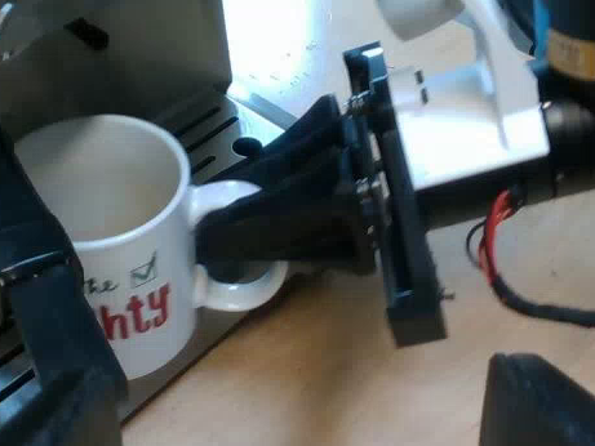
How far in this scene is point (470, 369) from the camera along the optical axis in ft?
1.462

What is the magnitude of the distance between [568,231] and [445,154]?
0.850 ft

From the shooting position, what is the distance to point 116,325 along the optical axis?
12.86 inches

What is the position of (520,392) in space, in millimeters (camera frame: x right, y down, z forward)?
(29, 22, 102)

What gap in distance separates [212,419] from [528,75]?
0.236m

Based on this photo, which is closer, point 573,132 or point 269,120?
point 573,132

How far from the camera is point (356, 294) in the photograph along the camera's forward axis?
18.79 inches

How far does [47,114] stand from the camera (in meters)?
0.415

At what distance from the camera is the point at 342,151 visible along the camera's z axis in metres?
0.311

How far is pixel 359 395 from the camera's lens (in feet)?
1.402

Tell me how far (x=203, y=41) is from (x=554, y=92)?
0.249 m

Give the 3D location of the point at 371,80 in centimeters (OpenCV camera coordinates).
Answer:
(3.1, -6.0, 33.0)

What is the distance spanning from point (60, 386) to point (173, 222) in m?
0.206

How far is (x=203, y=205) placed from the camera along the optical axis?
1.067 ft

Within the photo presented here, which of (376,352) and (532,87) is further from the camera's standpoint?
(376,352)

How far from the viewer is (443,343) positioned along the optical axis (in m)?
0.457

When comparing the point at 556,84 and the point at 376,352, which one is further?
the point at 376,352
